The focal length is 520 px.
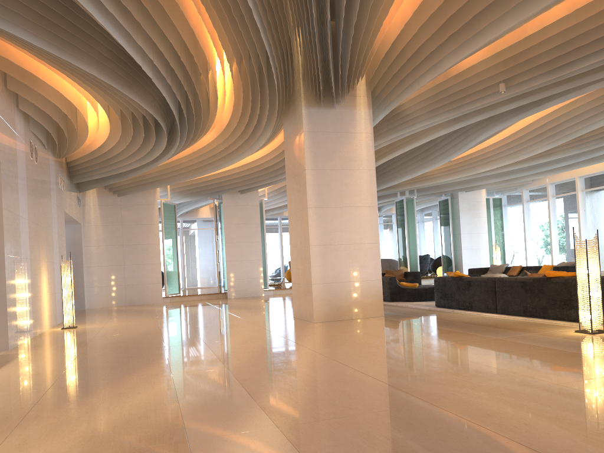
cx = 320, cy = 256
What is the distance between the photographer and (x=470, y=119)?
10.1m

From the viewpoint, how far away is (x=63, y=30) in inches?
235

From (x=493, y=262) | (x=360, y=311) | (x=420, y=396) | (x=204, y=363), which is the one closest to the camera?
(x=420, y=396)

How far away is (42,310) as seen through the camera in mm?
9520

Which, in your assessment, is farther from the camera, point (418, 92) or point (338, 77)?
point (418, 92)

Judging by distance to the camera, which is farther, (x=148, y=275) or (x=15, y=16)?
(x=148, y=275)

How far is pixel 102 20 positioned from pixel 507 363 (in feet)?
16.9

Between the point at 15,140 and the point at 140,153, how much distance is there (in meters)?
3.81

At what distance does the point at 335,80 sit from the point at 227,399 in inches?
254

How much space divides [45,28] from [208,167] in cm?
773

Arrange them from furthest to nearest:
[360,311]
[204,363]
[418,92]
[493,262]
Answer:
[493,262] → [418,92] → [360,311] → [204,363]

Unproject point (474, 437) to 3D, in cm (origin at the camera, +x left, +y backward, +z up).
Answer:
(-78, -264, -92)

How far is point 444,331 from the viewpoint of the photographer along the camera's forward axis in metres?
6.64

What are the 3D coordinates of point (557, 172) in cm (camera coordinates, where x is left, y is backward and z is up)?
(-766, -1686, 271)

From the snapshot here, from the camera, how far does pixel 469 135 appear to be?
1199 cm

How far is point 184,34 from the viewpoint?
21.5 feet

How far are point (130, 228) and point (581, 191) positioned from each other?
15268mm

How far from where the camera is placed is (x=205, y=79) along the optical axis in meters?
8.11

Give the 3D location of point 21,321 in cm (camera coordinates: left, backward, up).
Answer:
(451, -790, -98)

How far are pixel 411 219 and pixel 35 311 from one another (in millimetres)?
14543

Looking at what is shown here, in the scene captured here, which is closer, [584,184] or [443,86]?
[443,86]

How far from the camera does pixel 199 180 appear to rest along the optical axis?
16.9 meters

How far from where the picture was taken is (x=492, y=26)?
621 cm
